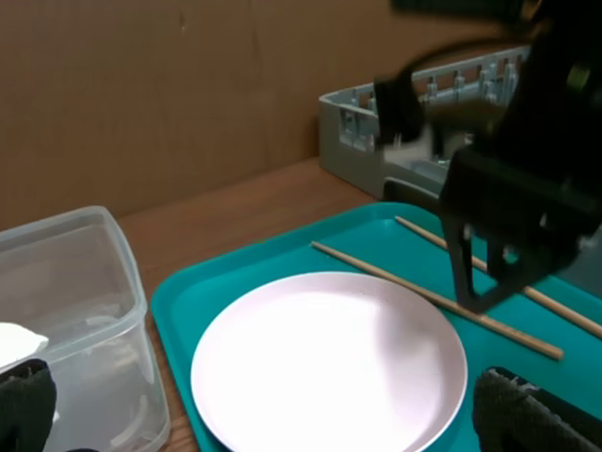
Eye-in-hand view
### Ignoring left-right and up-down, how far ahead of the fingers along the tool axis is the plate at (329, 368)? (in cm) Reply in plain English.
Roughly 16.8 cm.

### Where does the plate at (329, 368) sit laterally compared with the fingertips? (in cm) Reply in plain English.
4.5 cm to the right to line up with the plate at (329, 368).

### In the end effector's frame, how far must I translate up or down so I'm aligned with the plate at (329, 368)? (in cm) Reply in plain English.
The TCP, moving up or down in the tool frame to center on the plate at (329, 368), needs to go 15.6 cm down.

